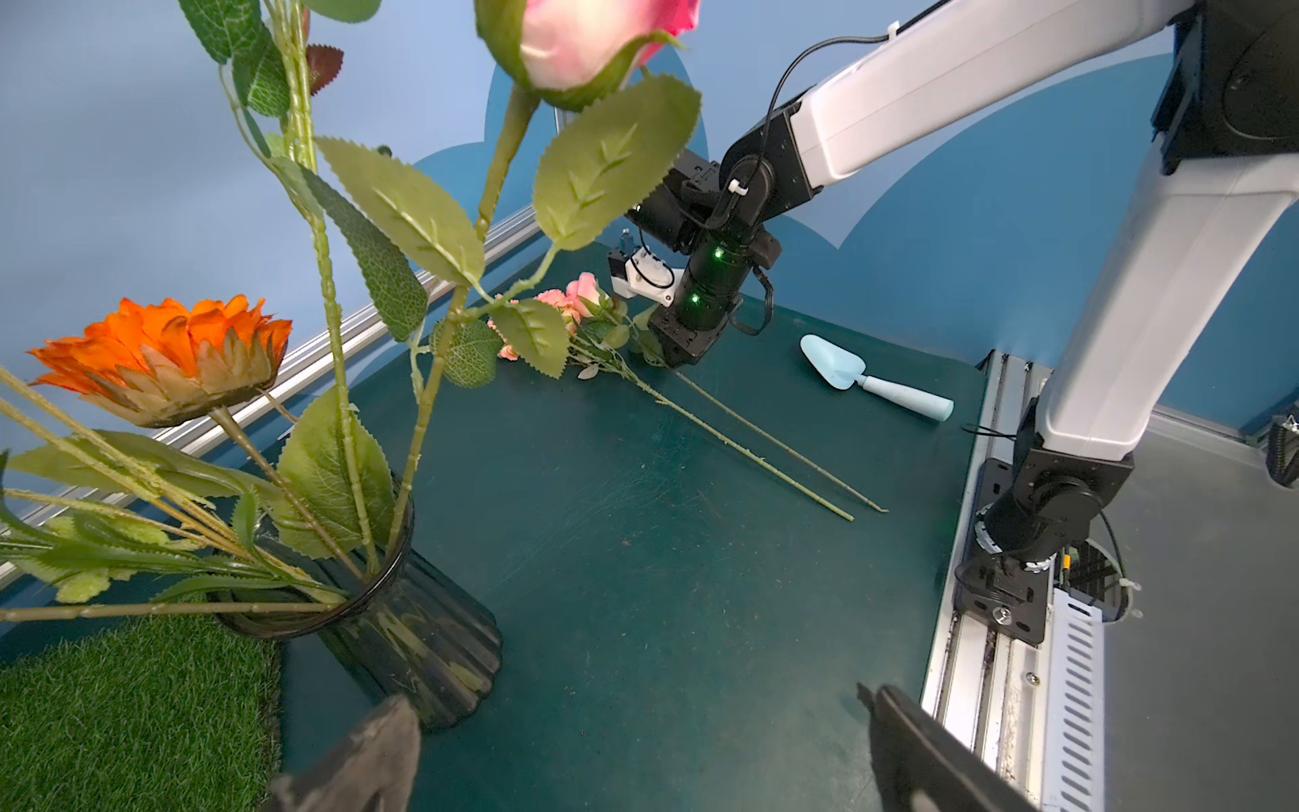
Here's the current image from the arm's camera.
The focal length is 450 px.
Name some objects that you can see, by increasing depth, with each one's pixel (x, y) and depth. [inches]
1. pink rose: [575, 53], 3.9 in
2. orange artificial flower: [168, 364], 7.6 in
3. dark glass vase: [411, 630], 10.9 in
4. light blue trowel: [840, 368], 23.0 in
5. pink rose: [583, 292], 23.1 in

